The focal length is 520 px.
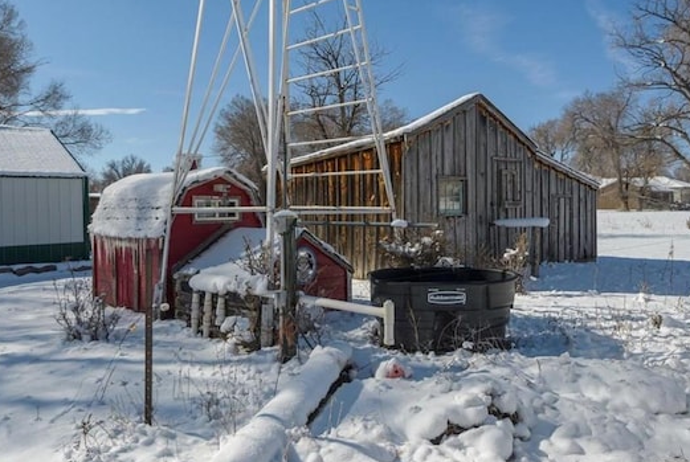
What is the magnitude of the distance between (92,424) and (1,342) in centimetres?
360

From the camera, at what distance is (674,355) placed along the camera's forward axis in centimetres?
489

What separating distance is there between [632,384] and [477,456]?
1388 mm

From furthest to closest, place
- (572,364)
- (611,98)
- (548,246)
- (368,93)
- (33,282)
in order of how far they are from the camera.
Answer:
(611,98)
(548,246)
(33,282)
(368,93)
(572,364)

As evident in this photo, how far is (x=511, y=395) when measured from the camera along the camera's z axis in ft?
11.4

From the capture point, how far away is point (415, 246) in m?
9.18

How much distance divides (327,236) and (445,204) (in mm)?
2795

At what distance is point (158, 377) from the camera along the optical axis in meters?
4.86

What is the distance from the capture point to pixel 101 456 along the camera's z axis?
3249 millimetres

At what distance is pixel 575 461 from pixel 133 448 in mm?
2698

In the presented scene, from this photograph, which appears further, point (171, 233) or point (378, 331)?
point (171, 233)

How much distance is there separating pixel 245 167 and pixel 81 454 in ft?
112

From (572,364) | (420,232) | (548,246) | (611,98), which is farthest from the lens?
(611,98)

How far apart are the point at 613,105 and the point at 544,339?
4454 cm

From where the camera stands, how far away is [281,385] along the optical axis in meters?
4.38

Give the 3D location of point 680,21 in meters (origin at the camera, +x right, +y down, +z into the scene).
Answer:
(14.21, -8.90, 22.48)

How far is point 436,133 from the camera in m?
11.3

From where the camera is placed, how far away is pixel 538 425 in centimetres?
338

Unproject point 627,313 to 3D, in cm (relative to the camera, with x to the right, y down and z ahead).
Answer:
(367, 107, 696)

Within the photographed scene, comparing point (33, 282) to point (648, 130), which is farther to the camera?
point (648, 130)

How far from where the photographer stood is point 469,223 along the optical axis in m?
11.8

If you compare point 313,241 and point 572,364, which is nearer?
point 572,364

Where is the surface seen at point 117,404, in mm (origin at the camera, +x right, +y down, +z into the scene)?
(-1871, 1423, 4243)
